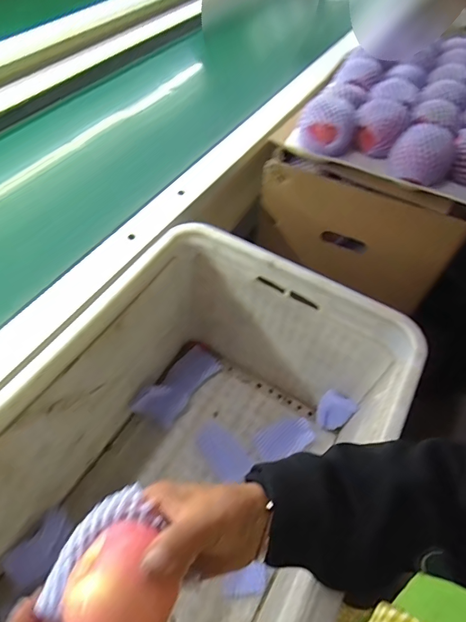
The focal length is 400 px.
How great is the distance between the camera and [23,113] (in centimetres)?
80.6

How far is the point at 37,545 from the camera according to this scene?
1.723ft

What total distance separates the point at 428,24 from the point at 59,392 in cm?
105.0

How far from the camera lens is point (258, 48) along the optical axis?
1.550 meters

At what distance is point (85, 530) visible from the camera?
268 mm

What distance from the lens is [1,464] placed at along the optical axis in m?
0.416

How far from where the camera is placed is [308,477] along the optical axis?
0.979 ft

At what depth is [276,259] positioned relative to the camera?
0.515m

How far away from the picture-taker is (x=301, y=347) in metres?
0.600

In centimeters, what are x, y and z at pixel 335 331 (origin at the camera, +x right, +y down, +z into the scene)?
(13.6, 2.7, 53.9)

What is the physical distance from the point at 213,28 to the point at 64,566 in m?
1.839

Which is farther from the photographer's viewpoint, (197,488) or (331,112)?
(331,112)

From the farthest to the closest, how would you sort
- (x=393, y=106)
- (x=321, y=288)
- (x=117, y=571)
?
(x=393, y=106) → (x=321, y=288) → (x=117, y=571)

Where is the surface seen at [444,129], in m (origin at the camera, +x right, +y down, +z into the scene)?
(0.279, -0.239, 0.533)

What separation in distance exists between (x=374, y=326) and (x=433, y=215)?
195 mm

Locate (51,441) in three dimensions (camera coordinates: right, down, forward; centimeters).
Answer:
(-20.9, 14.9, 46.5)

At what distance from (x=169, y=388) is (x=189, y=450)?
0.104 metres

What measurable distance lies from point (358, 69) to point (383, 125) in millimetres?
139

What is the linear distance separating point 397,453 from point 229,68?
69.15 inches

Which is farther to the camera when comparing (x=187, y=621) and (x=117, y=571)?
(x=187, y=621)

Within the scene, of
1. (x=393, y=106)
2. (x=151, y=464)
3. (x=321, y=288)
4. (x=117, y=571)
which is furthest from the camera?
(x=151, y=464)

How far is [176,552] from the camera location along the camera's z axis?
22.6 cm
